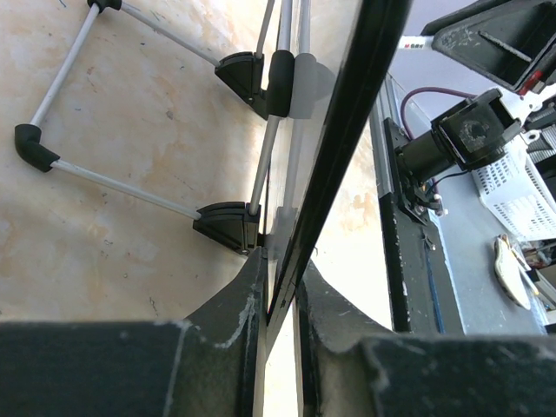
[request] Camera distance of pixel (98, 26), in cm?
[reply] 25.8 cm.
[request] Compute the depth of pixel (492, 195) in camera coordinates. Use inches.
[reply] 32.7 in.
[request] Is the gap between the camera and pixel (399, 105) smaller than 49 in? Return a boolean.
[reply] True
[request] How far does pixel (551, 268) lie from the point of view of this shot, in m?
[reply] 4.069 m.
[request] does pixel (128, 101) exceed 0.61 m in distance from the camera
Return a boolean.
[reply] False
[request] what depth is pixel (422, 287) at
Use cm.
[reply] 42.9 cm.
